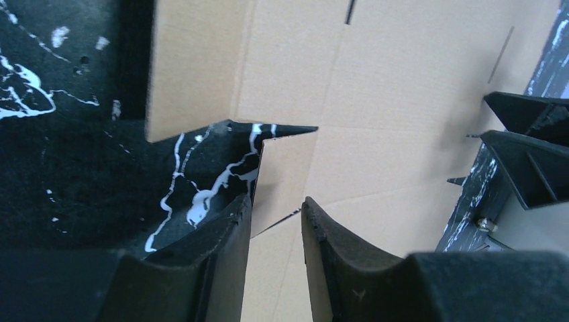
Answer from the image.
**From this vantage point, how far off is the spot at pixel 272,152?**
17 cm

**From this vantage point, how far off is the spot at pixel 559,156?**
24 cm

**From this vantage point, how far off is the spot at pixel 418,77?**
23 cm

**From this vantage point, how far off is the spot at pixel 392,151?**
25 cm

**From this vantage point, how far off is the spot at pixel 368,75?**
19 cm

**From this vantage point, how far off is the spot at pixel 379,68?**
19 cm

